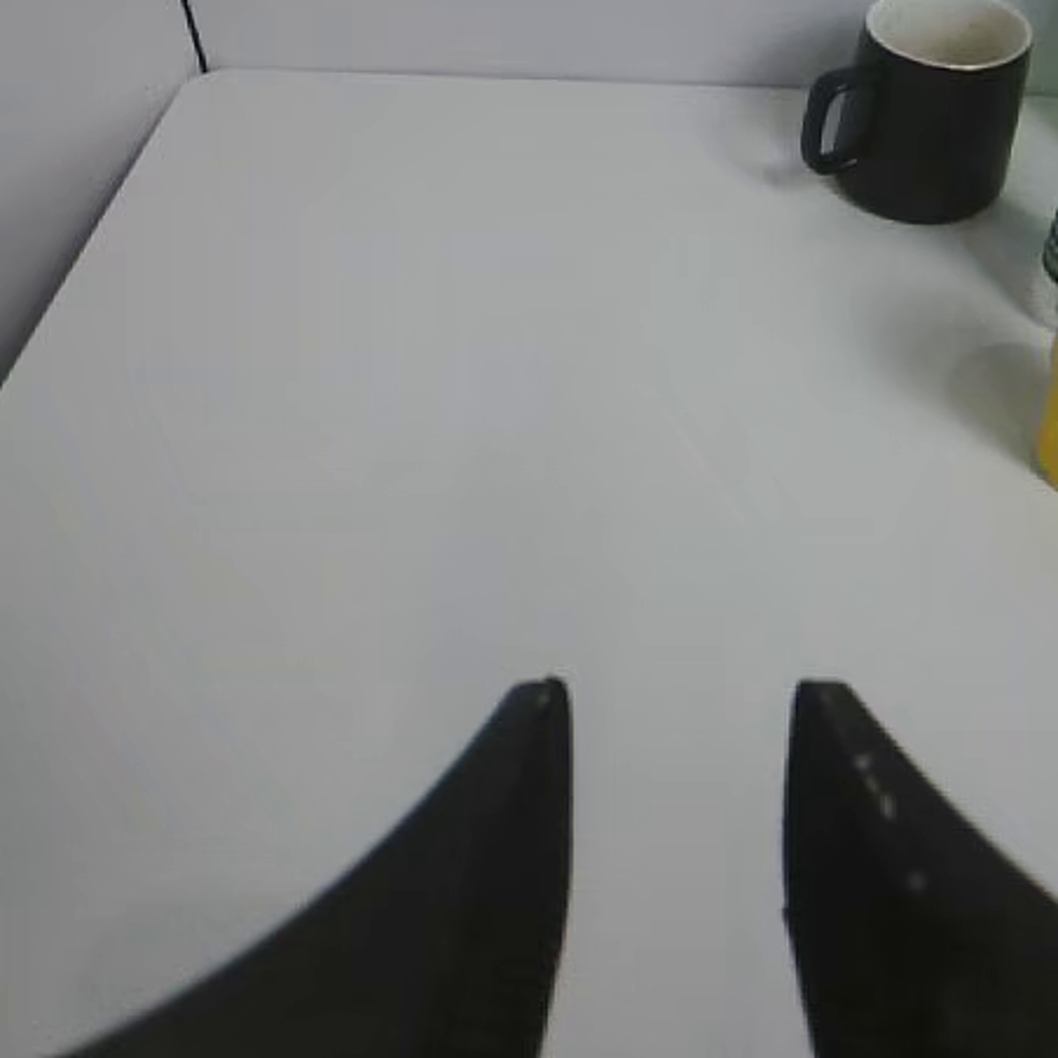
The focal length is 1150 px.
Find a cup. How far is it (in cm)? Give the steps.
Position in the image: (935, 85)
Opposite edges: (817, 80), (1016, 123)
Apparent size = sqrt((1016 - 817)**2 + (123 - 80)**2) = 204 px
Physical size ~ 10.1 cm
Depth = focal length * physical size / apparent size = 1150 * 10.1 / 204 = 56.9 cm
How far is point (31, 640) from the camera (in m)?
0.40
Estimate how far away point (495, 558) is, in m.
0.43
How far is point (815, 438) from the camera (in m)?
0.48
